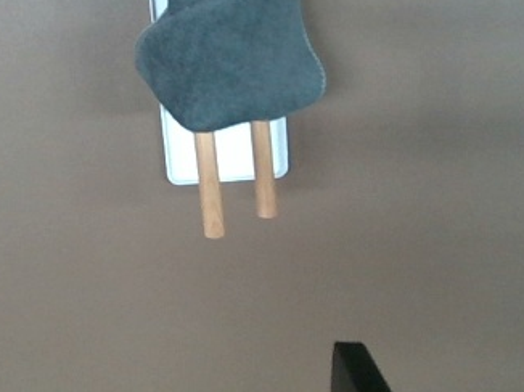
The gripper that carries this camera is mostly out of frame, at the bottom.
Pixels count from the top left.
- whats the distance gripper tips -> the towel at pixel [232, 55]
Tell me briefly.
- 0.262 m from the fingertips.
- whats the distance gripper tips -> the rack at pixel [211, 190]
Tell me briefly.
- 0.264 m from the fingertips.
